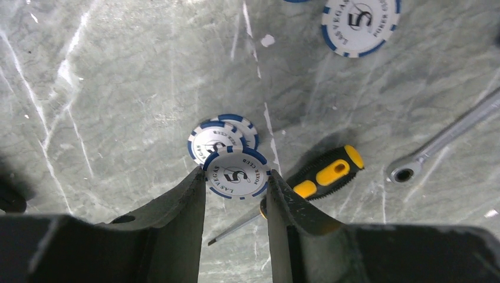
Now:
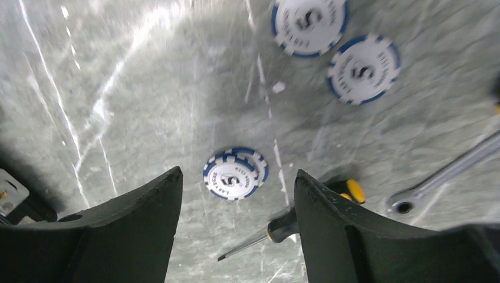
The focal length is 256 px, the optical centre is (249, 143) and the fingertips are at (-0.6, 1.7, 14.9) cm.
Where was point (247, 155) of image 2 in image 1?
[235, 123]
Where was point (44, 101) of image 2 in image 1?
out of view
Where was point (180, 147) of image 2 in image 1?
[160, 116]
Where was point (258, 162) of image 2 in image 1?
[248, 130]
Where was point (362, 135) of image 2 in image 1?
[360, 95]
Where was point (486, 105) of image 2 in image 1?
[490, 56]
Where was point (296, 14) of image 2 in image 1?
out of view
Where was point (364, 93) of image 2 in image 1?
[361, 44]
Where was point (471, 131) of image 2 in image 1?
[474, 87]
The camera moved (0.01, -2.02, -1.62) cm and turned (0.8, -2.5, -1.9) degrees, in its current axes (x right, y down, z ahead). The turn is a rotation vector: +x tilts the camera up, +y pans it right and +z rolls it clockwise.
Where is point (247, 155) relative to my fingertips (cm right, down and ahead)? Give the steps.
Match in image 1: (235, 123)
Lens distortion: small
With the camera's turn undone = (235, 123) rotated by (-0.8, 2.5, 1.9) degrees = (247, 126)
Parallax in y = 126 − 155 = -29 px
Pixels from centre = 126 − 143 = -17 px
Depth = (focal length × move down − pixels from centre × move ahead) ÷ parallax = (256 × (-2.02) − (-17) × (-1.62)) ÷ (-29) = (-517.12 − 27.54) ÷ (-29) = -544.66 ÷ (-29) = 18.8 cm
Right of the camera = (x − centre x) × depth ÷ focal length = (247 − 249) × 18.8 ÷ 256 = -0.1 cm
Down from the camera = (y − centre y) × depth ÷ focal length = (155 − 143) × 18.8 ÷ 256 = 0.9 cm
From the fingertips = (right, down, depth) − fingertips = (-0.1, 0.9, 18.8) − (-0.6, 1.7, 14.9) = (0.5, -0.8, 3.9) cm
Would the fingertips close on that exact spot? no
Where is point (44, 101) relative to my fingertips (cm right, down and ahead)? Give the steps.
Match in image 1: out of view, so can't triangulate
Depth by eye ≈ 17.2 cm
Right of the camera ≈ -14.0 cm
Down from the camera ≈ -2.9 cm
From the fingertips = (right, down, depth) − fingertips = (-14.0, -2.9, 17.2) − (-0.6, 1.7, 14.9) = (-13.4, -4.6, 2.3) cm
Would the fingertips close on that exact spot? no
